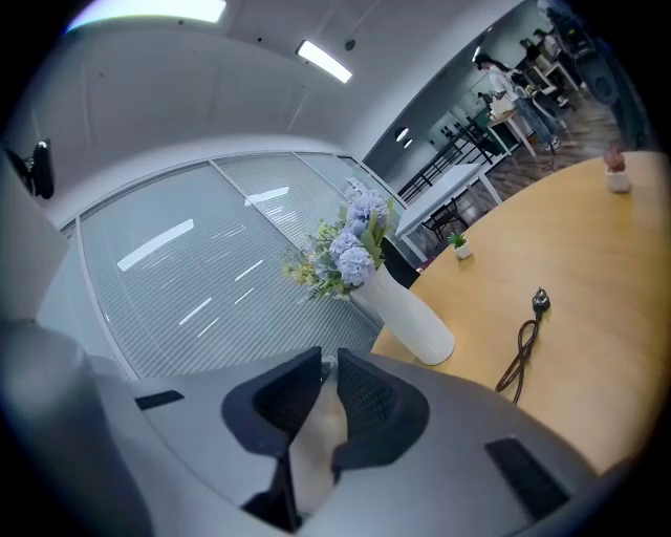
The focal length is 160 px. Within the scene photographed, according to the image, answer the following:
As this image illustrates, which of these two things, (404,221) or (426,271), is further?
(404,221)

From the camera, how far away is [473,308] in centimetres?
27.3

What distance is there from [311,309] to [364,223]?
752mm

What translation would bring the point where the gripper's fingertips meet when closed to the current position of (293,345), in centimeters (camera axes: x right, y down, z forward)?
(-19.9, 33.1, 61.8)

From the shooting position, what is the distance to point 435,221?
1729 mm

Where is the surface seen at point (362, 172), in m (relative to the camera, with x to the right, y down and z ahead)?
(0.515, -1.788, 2.682)

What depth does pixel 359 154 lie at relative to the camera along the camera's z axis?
2907mm

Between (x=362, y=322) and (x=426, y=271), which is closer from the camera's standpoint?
(x=426, y=271)

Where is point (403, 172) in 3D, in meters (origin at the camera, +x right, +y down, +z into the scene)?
(2.040, -2.849, 4.097)

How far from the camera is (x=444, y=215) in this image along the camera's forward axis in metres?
1.67

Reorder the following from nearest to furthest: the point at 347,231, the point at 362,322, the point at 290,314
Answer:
the point at 347,231 → the point at 290,314 → the point at 362,322

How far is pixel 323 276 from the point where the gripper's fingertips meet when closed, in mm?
119

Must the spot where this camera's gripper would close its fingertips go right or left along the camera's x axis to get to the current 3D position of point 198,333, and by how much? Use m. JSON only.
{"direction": "left", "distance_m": 0.574}

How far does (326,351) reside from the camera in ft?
2.62

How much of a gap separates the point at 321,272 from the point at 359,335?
2.841 ft

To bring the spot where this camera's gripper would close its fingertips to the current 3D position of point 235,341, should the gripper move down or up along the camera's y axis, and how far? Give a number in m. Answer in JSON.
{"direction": "down", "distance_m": 0.272}

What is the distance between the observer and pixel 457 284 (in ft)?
1.22

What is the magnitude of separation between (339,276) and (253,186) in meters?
1.27

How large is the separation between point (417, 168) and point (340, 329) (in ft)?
16.56

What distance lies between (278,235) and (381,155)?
4.14m

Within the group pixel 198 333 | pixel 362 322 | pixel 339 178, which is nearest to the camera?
pixel 198 333

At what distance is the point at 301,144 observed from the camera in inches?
75.83

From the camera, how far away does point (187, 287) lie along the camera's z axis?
1.889 feet

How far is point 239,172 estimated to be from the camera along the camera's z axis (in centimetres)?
108.0

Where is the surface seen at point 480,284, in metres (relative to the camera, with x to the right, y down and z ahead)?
(0.345, 0.040, 0.296)

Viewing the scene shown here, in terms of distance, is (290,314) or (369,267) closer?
(369,267)

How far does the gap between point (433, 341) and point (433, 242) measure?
222.6 cm
